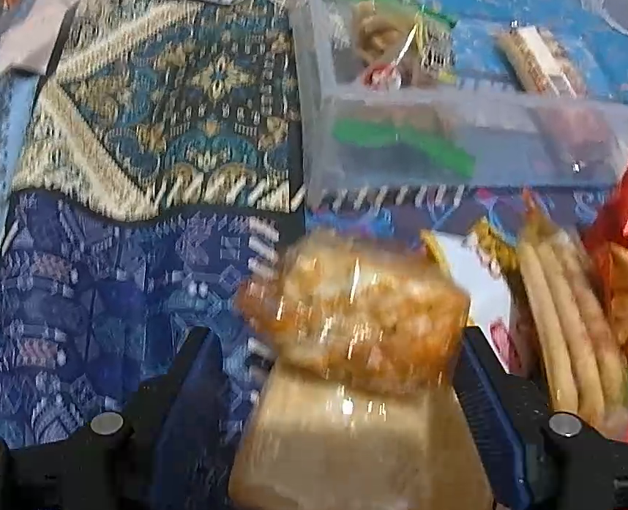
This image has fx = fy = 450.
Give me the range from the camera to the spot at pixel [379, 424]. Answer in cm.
12.1 centimetres
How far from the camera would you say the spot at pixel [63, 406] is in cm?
13.3 centimetres
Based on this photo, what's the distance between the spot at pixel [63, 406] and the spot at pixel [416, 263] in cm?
12.7 centimetres
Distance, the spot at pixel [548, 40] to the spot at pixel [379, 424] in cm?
26.4 centimetres
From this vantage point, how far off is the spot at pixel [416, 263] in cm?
12.5 centimetres
